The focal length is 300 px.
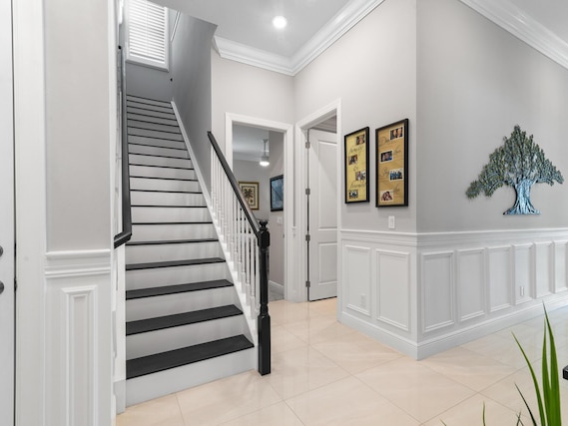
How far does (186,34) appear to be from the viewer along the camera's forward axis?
4920 mm

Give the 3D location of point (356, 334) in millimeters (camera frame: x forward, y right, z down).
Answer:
(2871, 710, 1177)

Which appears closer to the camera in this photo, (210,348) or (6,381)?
(6,381)

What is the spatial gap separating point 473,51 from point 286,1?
70.2 inches

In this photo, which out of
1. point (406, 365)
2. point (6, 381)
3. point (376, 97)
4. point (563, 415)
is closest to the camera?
point (6, 381)

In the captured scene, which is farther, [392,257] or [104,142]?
[392,257]

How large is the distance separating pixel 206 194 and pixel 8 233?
260cm

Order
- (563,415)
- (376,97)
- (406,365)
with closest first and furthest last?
(563,415)
(406,365)
(376,97)

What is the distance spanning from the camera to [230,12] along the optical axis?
299cm

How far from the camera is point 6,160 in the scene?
3.84ft

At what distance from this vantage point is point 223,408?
1832 mm

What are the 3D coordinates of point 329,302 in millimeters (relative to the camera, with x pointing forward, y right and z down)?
(3953, 617, 1192)

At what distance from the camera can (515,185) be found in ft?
9.90

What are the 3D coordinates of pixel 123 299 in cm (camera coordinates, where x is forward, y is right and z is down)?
(202, -106, 57)

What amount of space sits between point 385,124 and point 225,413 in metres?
2.49

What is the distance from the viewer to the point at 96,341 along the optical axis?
51.1 inches

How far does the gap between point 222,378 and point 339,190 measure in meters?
2.09

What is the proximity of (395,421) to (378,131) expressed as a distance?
2.19 meters

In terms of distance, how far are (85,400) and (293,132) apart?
3.42 m

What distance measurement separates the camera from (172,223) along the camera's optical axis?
3.26 metres

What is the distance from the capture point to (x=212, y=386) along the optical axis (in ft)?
6.77

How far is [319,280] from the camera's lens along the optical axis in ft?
13.4

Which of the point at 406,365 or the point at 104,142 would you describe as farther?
the point at 406,365
